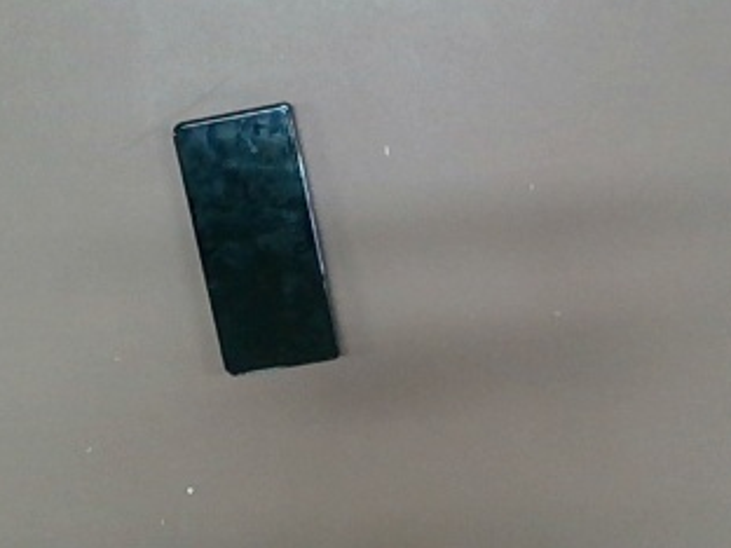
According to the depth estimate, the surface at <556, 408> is 56.8 centimetres from the camera.
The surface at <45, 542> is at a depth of 59.4 centimetres.
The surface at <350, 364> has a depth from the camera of 56.7 centimetres.
